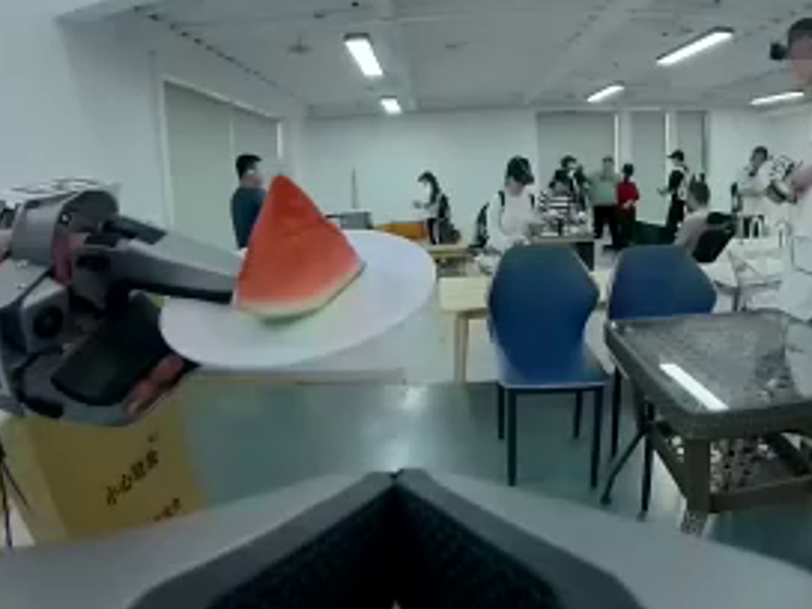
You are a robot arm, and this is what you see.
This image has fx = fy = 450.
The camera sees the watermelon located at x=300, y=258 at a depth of 9.1 in.
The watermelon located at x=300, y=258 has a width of 2.6 in.
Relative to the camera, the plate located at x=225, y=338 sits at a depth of 8.4 in.
